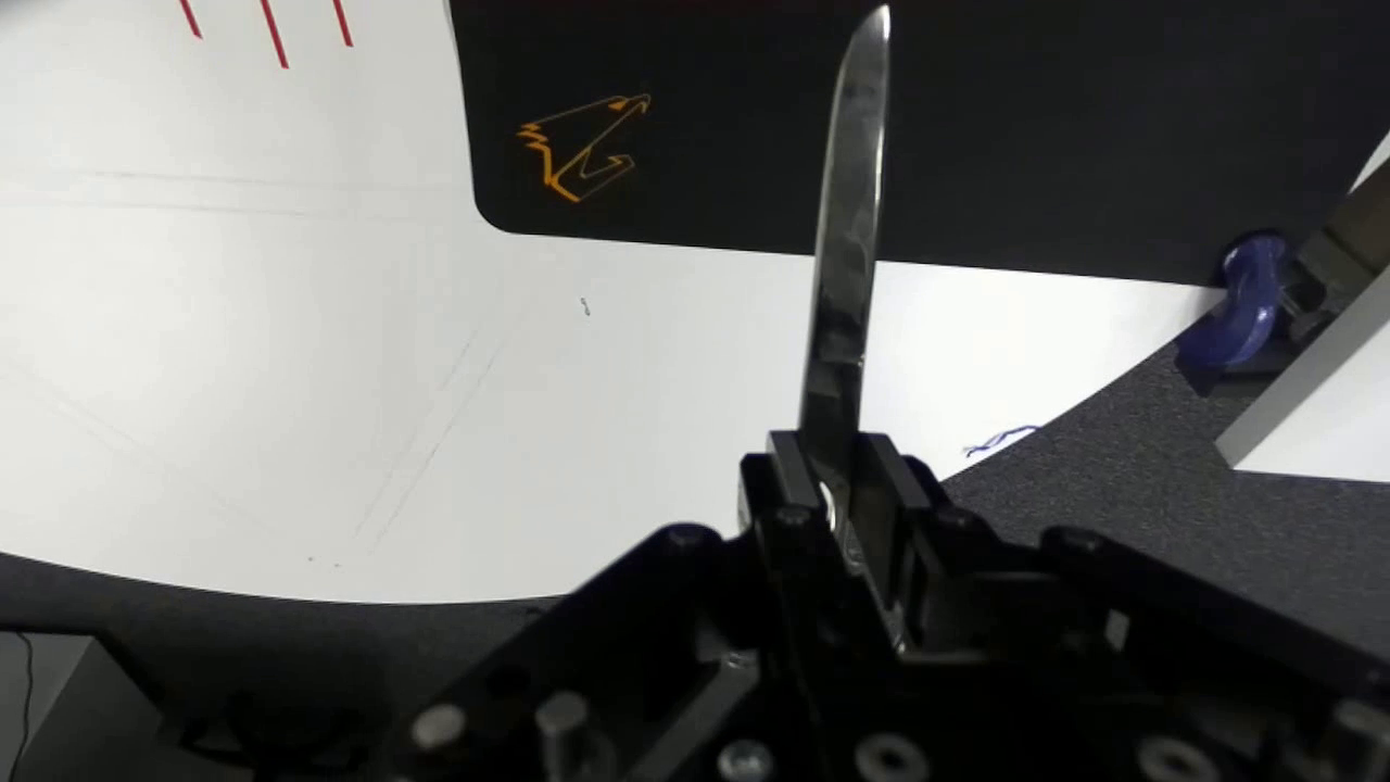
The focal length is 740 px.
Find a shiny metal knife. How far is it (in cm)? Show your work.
Position in the image: (847, 231)
Endpoints: (815, 258), (874, 264)
Size in pixels = √((874 − 815)² + (264 − 258)²) = 59 px
Physical size ≈ 1.2 cm
Distance = focal length × physical size ÷ size in pixels = 740 × 1.2 ÷ 59 = 15.1 cm
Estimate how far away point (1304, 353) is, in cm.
45.2
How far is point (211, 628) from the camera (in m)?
2.132
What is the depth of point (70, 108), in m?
0.335
